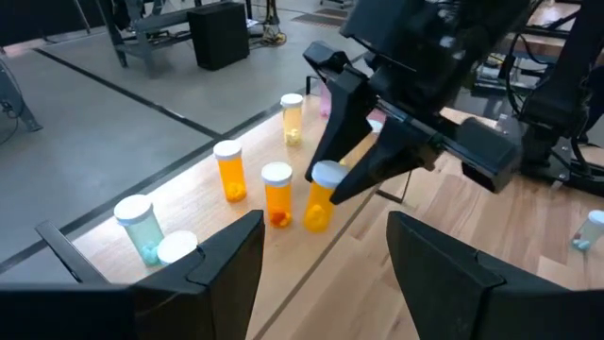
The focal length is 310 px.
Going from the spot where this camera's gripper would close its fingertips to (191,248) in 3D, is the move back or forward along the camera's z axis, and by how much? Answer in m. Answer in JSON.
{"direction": "forward", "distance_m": 0.086}

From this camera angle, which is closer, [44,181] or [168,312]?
[168,312]

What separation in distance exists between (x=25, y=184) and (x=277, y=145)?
2.165 m

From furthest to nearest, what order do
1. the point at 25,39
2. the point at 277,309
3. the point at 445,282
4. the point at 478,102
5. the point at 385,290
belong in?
1. the point at 25,39
2. the point at 478,102
3. the point at 385,290
4. the point at 277,309
5. the point at 445,282

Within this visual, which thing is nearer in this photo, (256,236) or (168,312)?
(168,312)

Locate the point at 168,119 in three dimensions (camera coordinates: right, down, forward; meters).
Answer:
(-1.058, -0.413, 2.380)

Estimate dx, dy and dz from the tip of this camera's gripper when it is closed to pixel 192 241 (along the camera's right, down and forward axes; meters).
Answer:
(-0.083, 0.026, 0.092)

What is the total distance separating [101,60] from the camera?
132.30 inches

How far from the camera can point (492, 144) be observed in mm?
185

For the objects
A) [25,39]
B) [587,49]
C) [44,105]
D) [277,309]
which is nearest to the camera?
[277,309]

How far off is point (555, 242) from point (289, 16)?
4.900 metres

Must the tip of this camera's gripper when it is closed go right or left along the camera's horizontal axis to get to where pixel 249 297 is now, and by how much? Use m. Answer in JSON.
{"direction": "left", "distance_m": 0.025}

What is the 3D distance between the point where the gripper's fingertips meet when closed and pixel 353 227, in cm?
37.9

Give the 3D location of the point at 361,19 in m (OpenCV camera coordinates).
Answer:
(0.037, -0.097, 0.192)

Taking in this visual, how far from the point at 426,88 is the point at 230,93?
2.684m

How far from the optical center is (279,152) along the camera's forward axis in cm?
38.5

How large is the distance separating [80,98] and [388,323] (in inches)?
126.02

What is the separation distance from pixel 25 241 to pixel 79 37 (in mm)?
3597

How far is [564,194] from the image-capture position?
0.524 metres

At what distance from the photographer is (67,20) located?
3703 mm

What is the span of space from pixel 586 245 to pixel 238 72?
3.067m

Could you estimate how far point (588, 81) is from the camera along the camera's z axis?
456 millimetres

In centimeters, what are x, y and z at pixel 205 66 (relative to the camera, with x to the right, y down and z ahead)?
(-101.8, -109.1, 314.3)

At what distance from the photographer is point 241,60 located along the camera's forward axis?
3319 mm

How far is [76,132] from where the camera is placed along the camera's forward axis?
224.3 centimetres

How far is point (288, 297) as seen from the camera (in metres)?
0.234

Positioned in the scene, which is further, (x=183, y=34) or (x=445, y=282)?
(x=183, y=34)
